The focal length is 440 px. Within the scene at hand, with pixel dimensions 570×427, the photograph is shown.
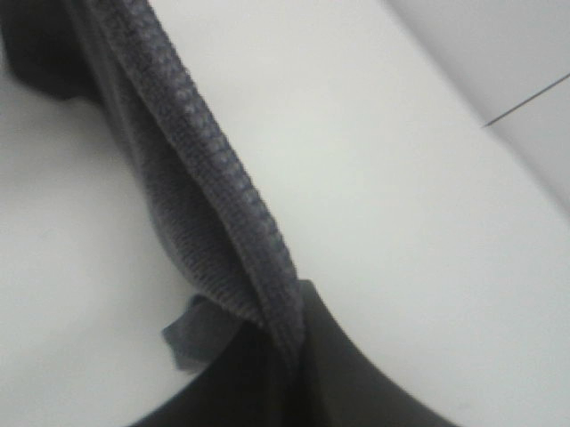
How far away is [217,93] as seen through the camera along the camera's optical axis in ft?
1.336

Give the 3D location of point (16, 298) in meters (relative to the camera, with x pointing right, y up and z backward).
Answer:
(-0.155, -0.058, -0.260)

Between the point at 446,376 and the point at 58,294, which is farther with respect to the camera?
the point at 446,376

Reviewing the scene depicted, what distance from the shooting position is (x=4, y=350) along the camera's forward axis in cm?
24.7

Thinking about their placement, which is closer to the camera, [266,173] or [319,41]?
[266,173]

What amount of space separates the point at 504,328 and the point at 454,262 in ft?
0.278

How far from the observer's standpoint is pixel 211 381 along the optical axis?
0.072 meters

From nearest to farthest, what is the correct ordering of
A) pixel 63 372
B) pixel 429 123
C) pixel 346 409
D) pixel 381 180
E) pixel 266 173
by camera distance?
pixel 346 409
pixel 63 372
pixel 266 173
pixel 381 180
pixel 429 123

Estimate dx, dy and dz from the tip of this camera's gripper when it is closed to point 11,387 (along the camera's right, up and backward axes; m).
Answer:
(-0.148, -0.071, -0.121)

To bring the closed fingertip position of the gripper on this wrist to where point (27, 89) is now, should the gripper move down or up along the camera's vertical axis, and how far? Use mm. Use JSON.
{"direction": "up", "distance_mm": 106}

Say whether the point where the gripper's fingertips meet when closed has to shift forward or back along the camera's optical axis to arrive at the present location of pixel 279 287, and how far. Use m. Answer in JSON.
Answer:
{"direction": "back", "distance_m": 0.027}

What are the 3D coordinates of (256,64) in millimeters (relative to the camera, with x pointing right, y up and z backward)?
(-29, 135, -451)

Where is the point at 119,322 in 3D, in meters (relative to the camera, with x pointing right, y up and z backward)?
(-0.105, -0.079, -0.285)

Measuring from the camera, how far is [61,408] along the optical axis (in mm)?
250

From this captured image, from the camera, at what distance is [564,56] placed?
0.558 metres

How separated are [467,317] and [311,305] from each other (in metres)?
0.408

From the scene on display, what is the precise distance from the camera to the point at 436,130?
1.927 ft

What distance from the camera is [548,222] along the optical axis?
0.643 m

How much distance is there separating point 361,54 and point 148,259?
1.266ft

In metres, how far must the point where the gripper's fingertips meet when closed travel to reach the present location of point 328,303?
0.266

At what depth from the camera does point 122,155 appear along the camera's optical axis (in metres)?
0.330

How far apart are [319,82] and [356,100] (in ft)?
0.173

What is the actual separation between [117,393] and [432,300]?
0.306 meters

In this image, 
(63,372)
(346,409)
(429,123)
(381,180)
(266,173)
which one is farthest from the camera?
(429,123)

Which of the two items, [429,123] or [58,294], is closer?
[58,294]

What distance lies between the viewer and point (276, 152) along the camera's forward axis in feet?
1.370

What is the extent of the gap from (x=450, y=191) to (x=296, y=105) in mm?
223
